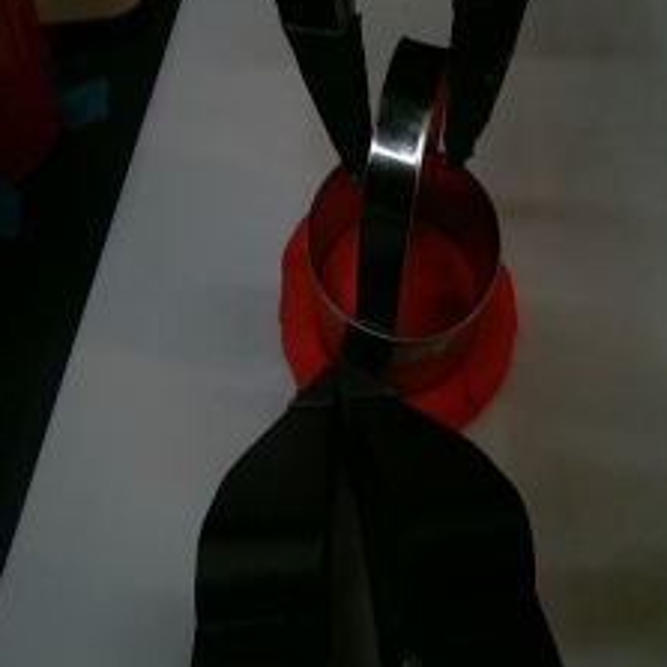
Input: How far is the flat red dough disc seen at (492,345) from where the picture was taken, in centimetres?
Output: About 14.3 cm
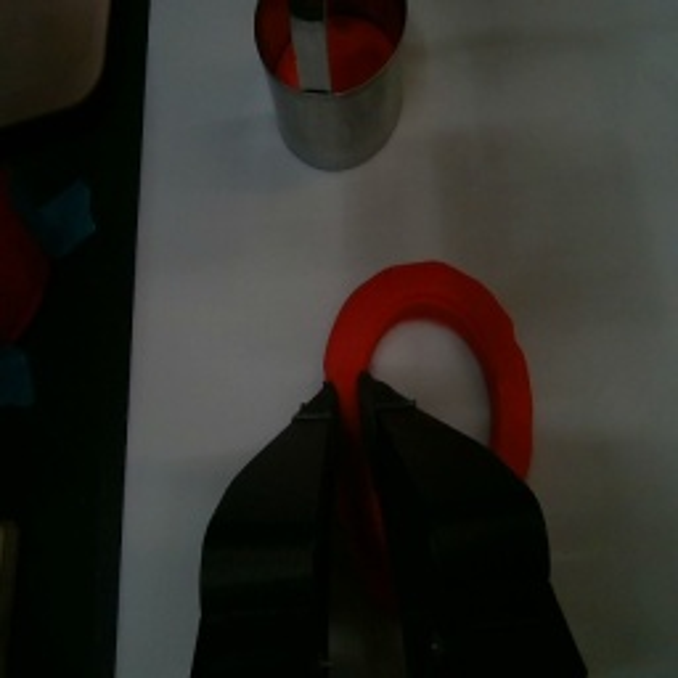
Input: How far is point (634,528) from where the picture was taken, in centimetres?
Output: About 13.1 cm
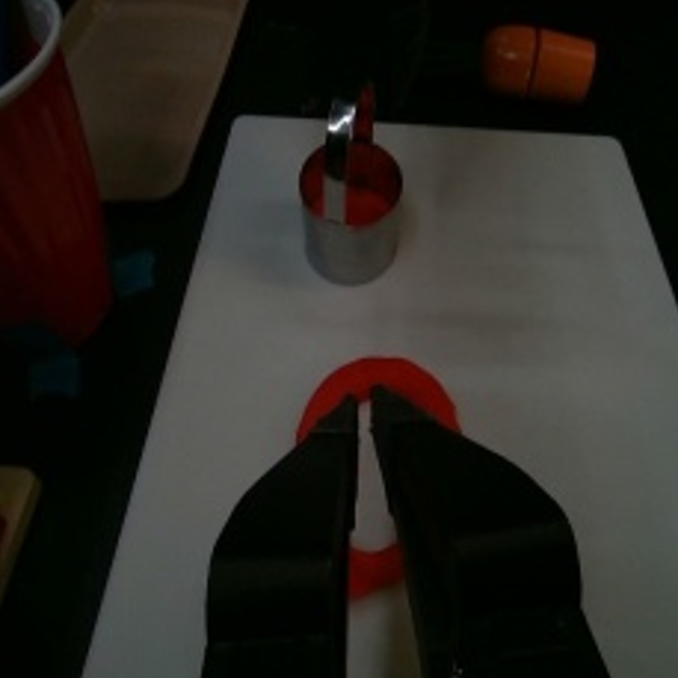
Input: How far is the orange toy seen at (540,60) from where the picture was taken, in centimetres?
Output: About 30.9 cm
